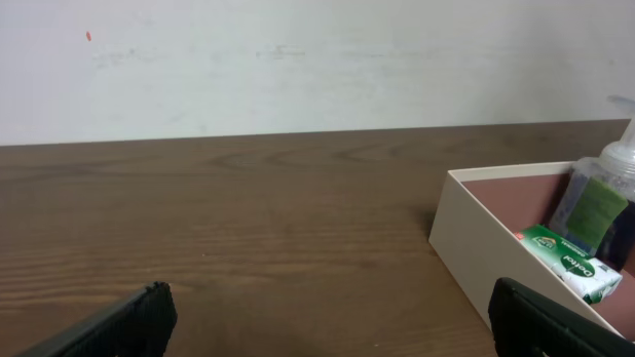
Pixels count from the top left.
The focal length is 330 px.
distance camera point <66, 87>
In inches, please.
19.6
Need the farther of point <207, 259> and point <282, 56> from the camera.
point <282, 56>
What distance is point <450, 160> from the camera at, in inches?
21.4
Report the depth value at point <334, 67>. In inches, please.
21.7
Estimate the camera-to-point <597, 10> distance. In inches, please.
22.8
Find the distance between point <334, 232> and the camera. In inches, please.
15.1
